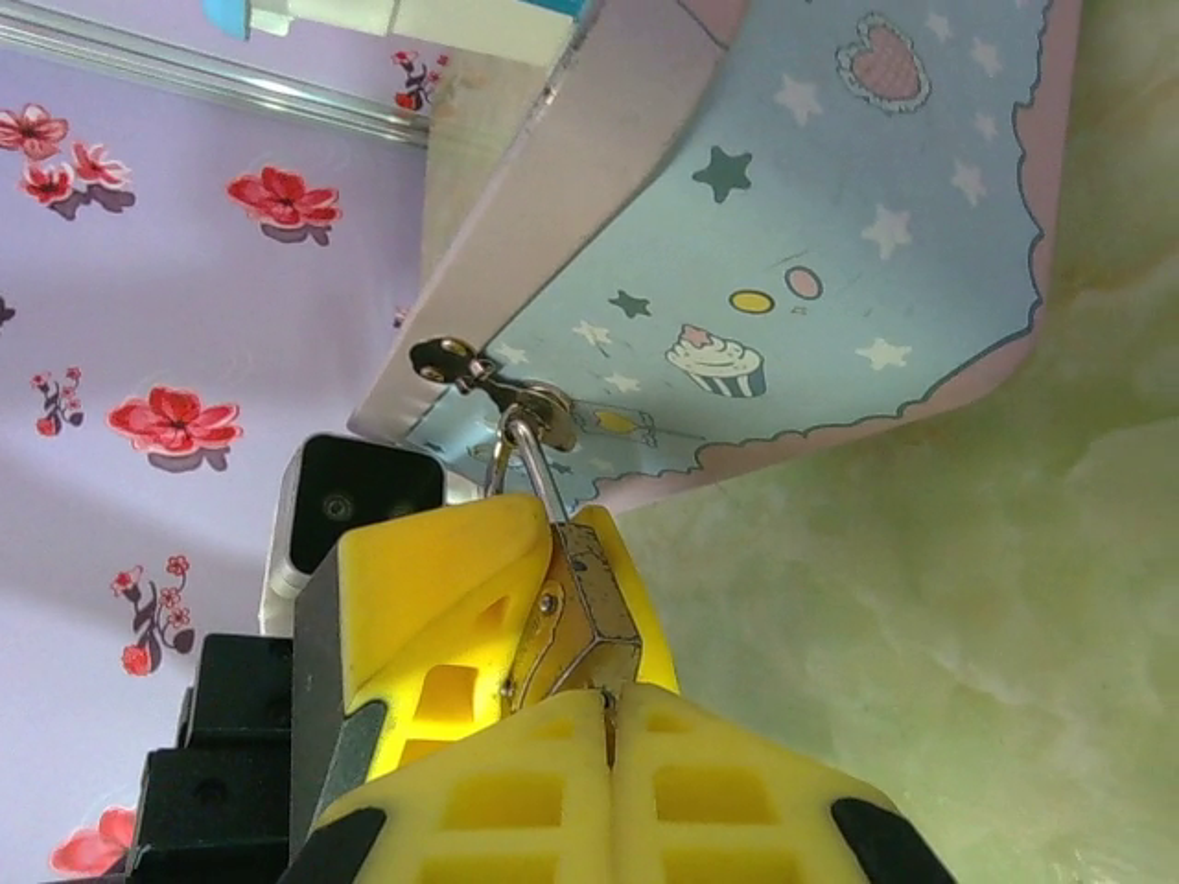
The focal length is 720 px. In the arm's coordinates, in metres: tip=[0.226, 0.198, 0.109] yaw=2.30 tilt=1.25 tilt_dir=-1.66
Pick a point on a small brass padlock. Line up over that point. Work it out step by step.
Small brass padlock: pixel (592, 599)
Where the gripper would land: (1083, 702)
Gap right in the picture: about -0.004 m
Gap up in the picture: about 0.016 m
Picture right, in the arm's axes = (cos(yaw), sin(yaw)) = (cos(2.30), sin(2.30)) = (-0.666, 0.746)
Picture up, in the arm's axes = (-sin(yaw), cos(yaw)) = (-0.746, -0.666)
Move = gap right * picture right + gap up * picture up = -0.004 * (-0.666, 0.746) + 0.016 * (-0.746, -0.666) = (-0.009, -0.014) m
New position = tip + move = (0.226, 0.198) + (-0.009, -0.014) = (0.217, 0.184) m
Length of the move = sqrt((-0.009)^2 + (-0.014)^2) = 0.017 m
Lined up before the move (within 0.02 m)? 0.017 < 0.02, so yes
